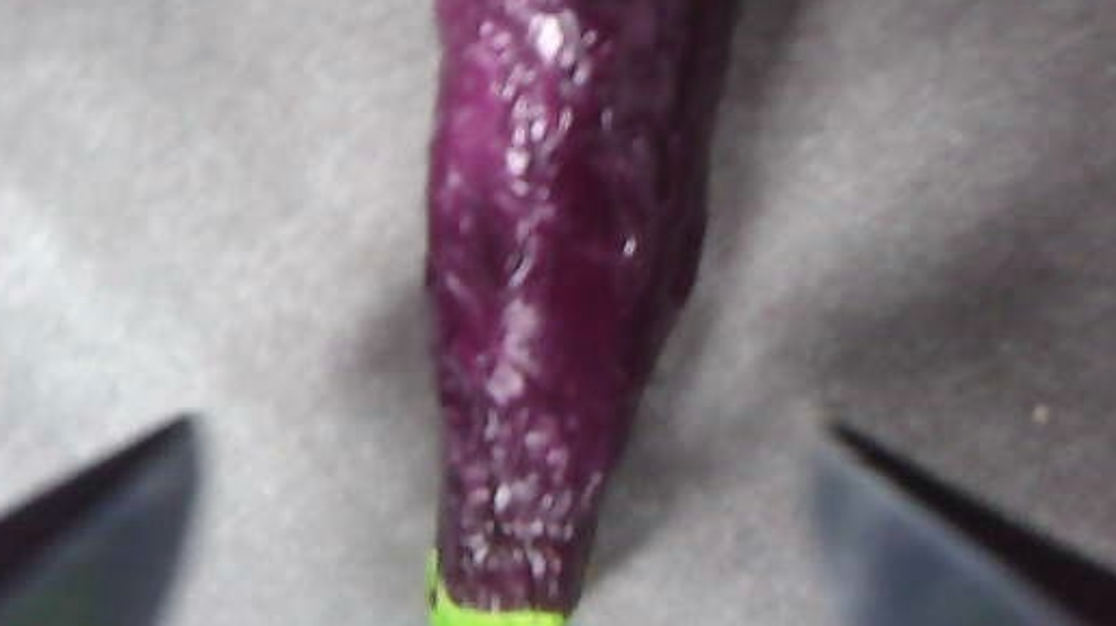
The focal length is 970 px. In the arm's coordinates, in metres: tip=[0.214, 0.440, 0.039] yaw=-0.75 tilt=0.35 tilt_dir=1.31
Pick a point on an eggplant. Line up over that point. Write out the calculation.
Eggplant: pixel (571, 165)
Where the gripper would land: (519, 482)
Error right in the image: about 0.007 m
Error up in the image: about 0.039 m
Image right, in the arm's axes = (cos(yaw), sin(yaw)) = (cos(-0.75), sin(-0.75)) = (0.732, -0.682)
Image up, in the arm's axes = (-sin(yaw), cos(yaw)) = (0.682, 0.732)
Move = error right * image right + error up * image up = 0.007 * (0.732, -0.682) + 0.039 * (0.682, 0.732) = (0.032, 0.024) m
New position = tip + move = (0.214, 0.440) + (0.032, 0.024) = (0.246, 0.464) m
Distance to move = sqrt(0.032^2 + 0.024^2) = 0.040 m
Lined up before the move (within 0.02 m)? 0.040 >= 0.02, so no
